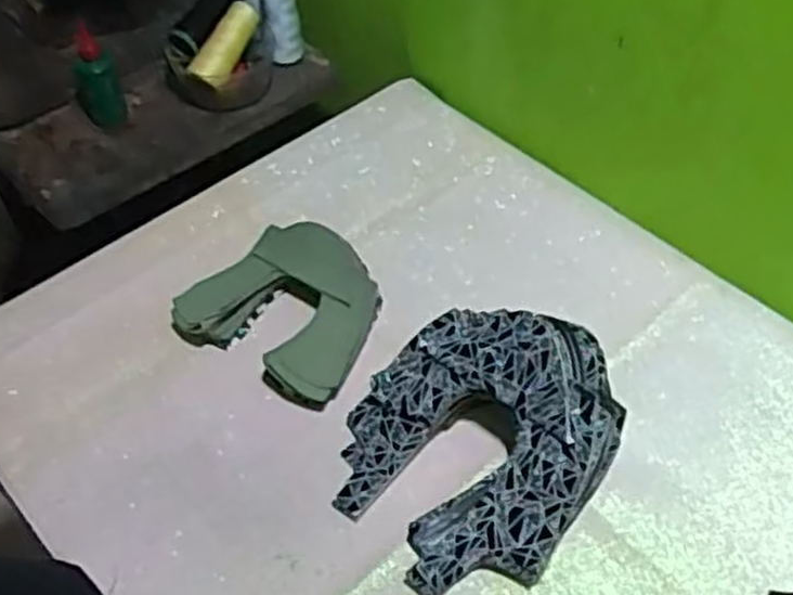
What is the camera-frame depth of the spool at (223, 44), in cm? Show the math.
Opposite edges: (254, 8), (201, 82)
True size across the line of sight ≈ 10.4 cm
Apparent size = √((254 − 201)² + (82 − 8)²) = 91 px
Focal length ≈ 850 px
Depth = focal length × true size ÷ apparent size = 850 × 10.4 ÷ 91 = 97.1 cm
